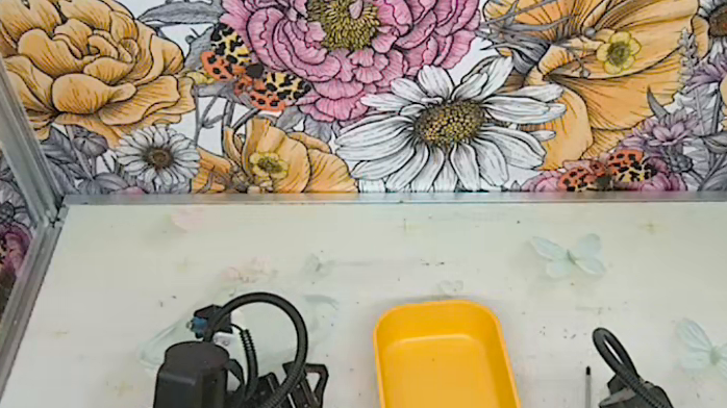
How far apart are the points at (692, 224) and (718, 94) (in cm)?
19.9
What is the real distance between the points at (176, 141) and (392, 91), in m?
0.339
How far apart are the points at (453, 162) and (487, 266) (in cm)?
18.7
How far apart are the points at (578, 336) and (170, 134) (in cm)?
66.9
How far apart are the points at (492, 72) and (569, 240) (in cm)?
27.9
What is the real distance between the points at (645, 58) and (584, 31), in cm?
9.8
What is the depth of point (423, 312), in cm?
102.0
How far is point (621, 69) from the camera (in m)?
1.103
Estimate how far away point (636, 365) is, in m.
0.827
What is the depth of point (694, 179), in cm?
126.9
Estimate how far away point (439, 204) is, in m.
1.258
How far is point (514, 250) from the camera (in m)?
1.195
